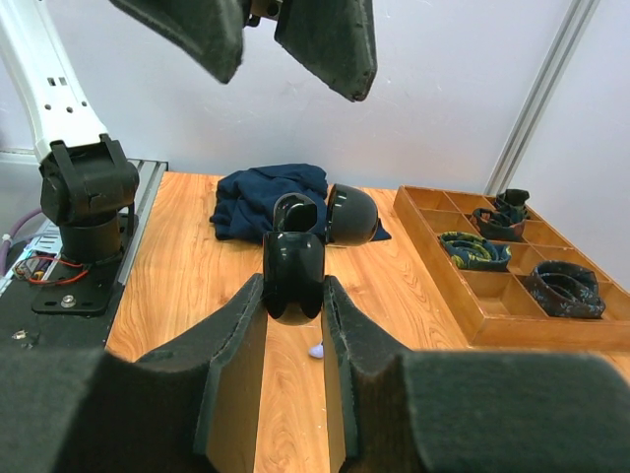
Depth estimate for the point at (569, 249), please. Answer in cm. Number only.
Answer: 62.4
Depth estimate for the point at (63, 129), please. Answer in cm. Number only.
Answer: 37.8
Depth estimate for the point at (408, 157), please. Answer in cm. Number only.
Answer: 82.0
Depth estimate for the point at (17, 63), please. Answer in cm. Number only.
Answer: 36.3
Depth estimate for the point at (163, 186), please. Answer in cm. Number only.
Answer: 66.9
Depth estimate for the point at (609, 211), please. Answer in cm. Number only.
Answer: 63.5
